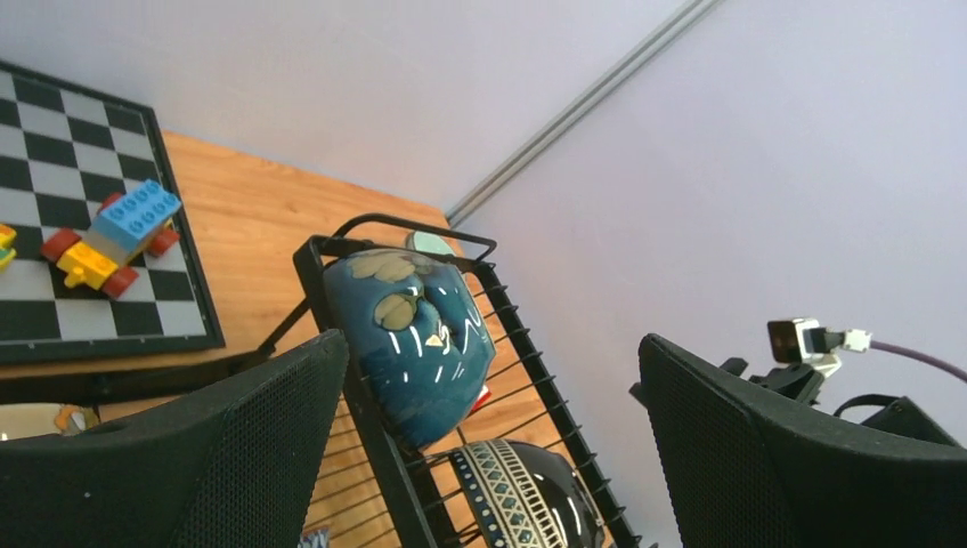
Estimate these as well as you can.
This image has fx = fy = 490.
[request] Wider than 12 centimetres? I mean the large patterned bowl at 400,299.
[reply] No.
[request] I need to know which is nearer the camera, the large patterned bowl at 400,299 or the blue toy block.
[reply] large patterned bowl
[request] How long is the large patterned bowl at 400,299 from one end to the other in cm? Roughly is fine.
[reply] 10
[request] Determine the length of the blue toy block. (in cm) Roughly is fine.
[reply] 6
